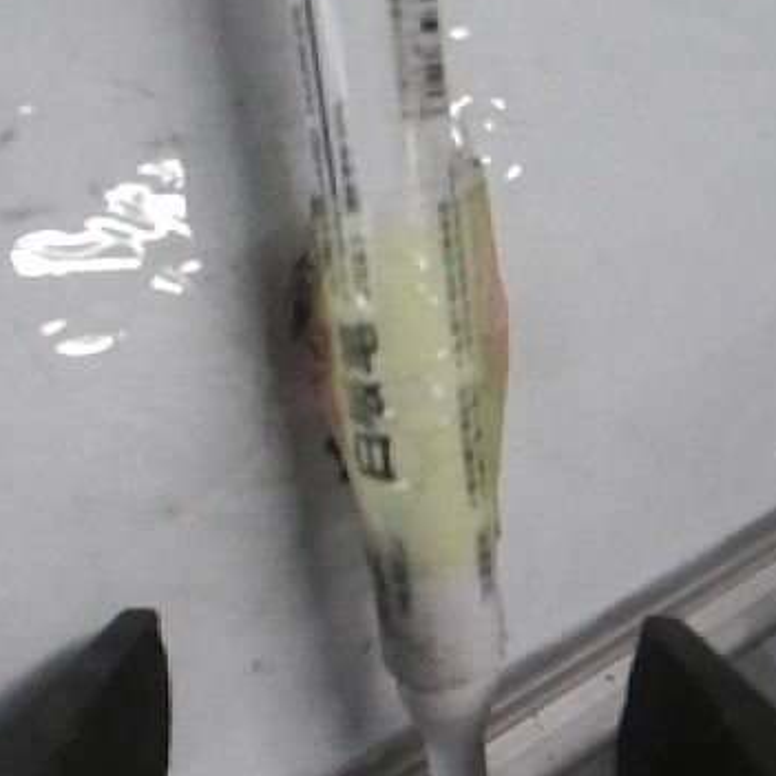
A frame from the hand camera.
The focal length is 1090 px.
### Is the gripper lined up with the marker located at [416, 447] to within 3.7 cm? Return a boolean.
true

